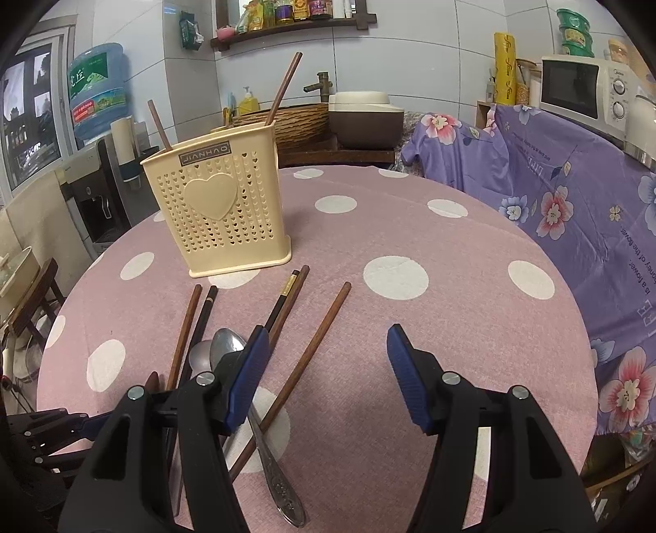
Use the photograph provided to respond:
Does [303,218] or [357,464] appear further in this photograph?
[303,218]

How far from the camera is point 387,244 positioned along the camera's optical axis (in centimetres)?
30.3

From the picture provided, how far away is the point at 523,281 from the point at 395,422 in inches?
8.71

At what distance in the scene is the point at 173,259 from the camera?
0.32 meters

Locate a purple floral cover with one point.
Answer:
(573, 213)

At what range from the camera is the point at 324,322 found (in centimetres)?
21.3

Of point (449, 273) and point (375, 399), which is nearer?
point (375, 399)

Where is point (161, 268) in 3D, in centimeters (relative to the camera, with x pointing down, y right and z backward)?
(0.5, -23.6, -30.3)

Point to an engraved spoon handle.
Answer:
(279, 484)

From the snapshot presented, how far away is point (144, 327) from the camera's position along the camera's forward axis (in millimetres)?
218

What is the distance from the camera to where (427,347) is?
0.609ft

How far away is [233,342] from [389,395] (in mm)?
125

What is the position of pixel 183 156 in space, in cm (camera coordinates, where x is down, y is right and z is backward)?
(-10.1, -13.4, -19.1)

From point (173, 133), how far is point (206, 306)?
889 mm

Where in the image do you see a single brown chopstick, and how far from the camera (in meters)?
[311, 349], 0.193 meters

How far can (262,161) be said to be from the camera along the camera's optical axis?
21.2cm

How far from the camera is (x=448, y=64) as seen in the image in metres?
0.79

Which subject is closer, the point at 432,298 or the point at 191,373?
the point at 191,373

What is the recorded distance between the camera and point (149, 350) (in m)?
0.19

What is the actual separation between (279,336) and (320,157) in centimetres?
65.1
